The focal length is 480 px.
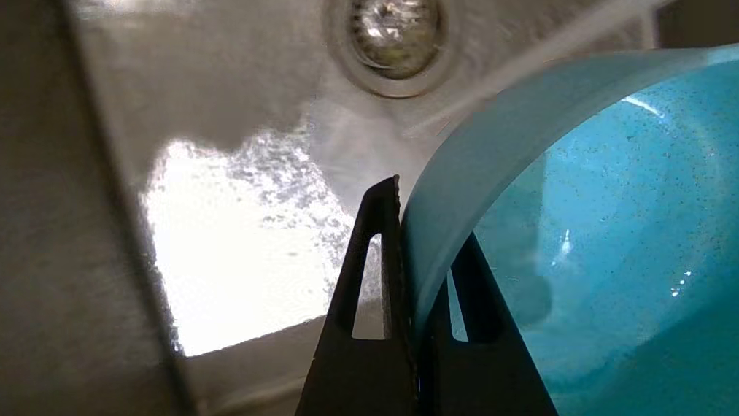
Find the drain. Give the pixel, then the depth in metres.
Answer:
(393, 22), 0.387 metres

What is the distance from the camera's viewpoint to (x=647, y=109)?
5.08 inches

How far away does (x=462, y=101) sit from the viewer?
40.7 cm

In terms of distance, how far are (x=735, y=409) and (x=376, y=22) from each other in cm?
34.1

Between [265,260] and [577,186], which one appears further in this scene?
[265,260]

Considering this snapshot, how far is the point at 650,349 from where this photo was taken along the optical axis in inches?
5.59

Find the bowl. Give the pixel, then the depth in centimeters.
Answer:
(620, 263), 14.6 centimeters

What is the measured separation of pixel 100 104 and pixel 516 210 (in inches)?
12.61

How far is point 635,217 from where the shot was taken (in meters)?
0.143

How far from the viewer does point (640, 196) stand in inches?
5.54

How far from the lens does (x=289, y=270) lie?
0.383m

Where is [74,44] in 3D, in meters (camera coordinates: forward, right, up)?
(0.332, -0.210, 0.116)

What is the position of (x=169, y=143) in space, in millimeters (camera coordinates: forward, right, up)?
(354, -150, 48)

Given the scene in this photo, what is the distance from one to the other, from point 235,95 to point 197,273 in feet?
0.460

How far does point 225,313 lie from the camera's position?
14.64 inches

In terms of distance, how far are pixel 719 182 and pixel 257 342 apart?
1.088ft

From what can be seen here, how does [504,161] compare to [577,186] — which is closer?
[504,161]

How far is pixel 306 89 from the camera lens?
375 millimetres

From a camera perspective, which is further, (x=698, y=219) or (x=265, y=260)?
(x=265, y=260)
